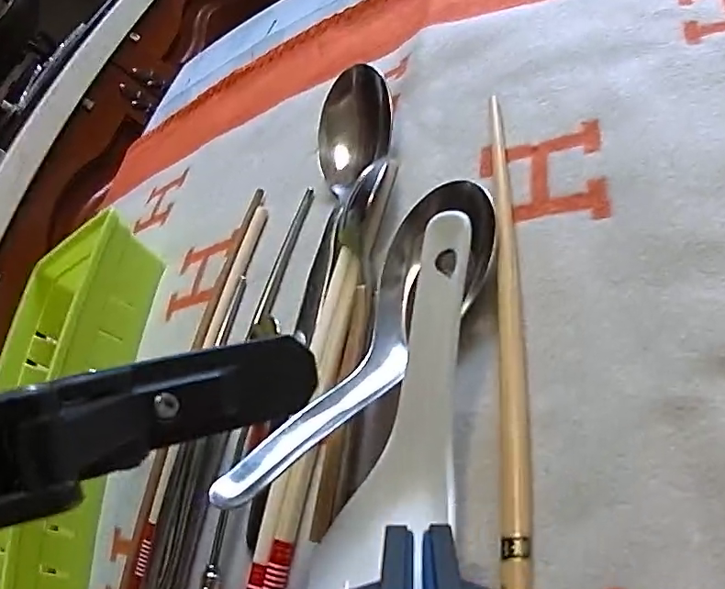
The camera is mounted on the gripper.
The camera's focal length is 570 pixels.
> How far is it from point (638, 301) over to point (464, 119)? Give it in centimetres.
11.2
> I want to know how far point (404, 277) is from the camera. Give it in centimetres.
17.9
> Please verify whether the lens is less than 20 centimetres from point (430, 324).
yep
